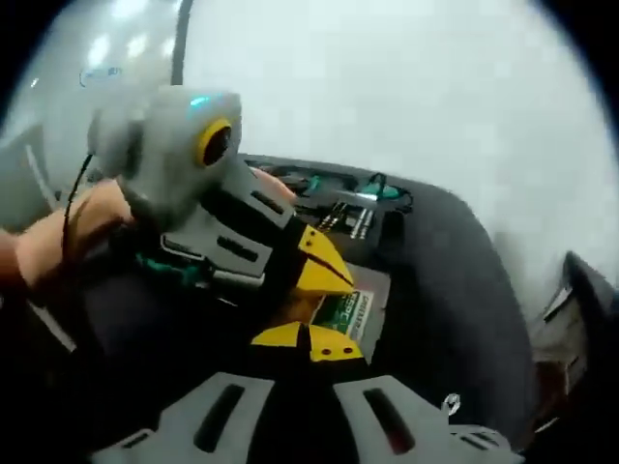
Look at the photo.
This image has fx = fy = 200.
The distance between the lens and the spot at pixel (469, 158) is 0.43 m.
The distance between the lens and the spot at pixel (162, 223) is 0.09 m.
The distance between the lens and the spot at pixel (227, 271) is 0.11 m.
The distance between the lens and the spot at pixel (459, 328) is 0.12 m.
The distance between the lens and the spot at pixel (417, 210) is 0.30 m.
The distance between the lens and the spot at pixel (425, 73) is 0.37 m.
